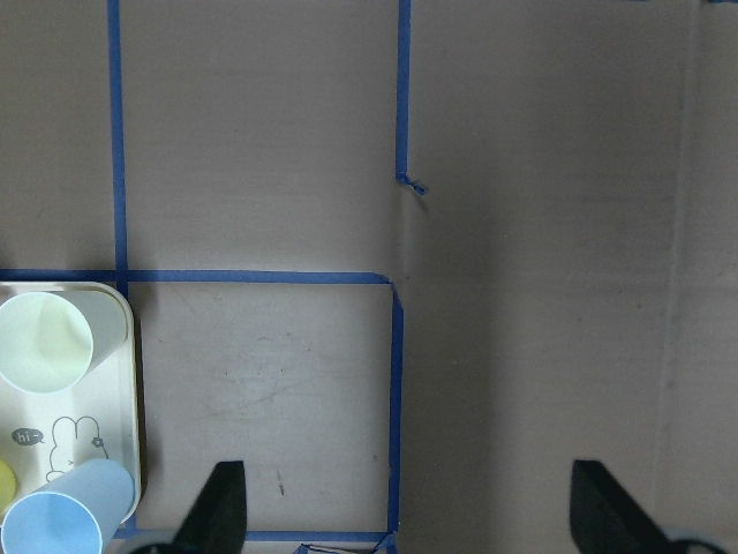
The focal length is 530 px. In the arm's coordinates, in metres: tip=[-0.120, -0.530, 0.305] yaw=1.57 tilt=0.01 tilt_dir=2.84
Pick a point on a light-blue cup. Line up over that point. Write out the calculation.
Light-blue cup: pixel (73, 516)
Going straight down, the gripper lands at: (385, 309)
Gap right in the picture ~ -0.271 m
Gap up in the picture ~ -0.173 m
Picture right, in the arm's axes = (cos(yaw), sin(yaw)) = (cos(1.57), sin(1.57)) = (0.001, 1.000)
Picture up, in the arm's axes = (-sin(yaw), cos(yaw)) = (-1.000, 0.001)
Move = gap right * picture right + gap up * picture up = -0.271 * (0.001, 1.000) + (-0.173) * (-1.000, 0.001) = (0.173, -0.271) m
Target = tip + move = (-0.120, -0.530) + (0.173, -0.271) = (0.053, -0.801) m
Distance to move = sqrt(0.173**2 + (-0.271)**2) = 0.322 m
Lined up before moving (within 0.02 m)? 0.322 >= 0.02, so no
